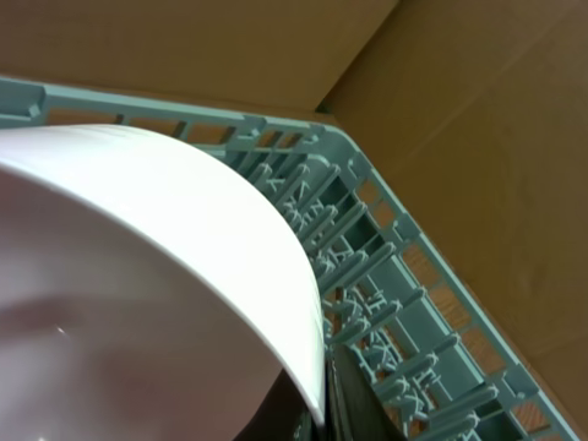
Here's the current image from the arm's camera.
Q: What's the camera depth reading for the spot at (441, 64) (cm)? Format: JSON
A: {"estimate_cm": 60.4}
Q: Is the camera closer to the spot at (75, 260) than to the spot at (466, 216)? Format: JSON
A: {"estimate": true}
Q: depth of the spot at (316, 79) relative to the spot at (72, 261), how much more
Answer in cm. Format: JSON
A: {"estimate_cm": 51.6}
Q: camera to the spot at (165, 60) distance pls
Answer in cm. Format: JSON
A: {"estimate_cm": 45.4}
Q: If you measured straight from the spot at (446, 366) to the spot at (466, 216) with a ruler, what would you get (cm)? Format: JSON
A: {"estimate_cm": 28.8}
Q: How far off is the spot at (446, 366) from whoever took this picture (cm)? Format: JSON
A: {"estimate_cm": 40.3}
Q: The spot at (75, 260) and the spot at (441, 64): distance (cm)? Format: JSON
A: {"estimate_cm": 62.3}
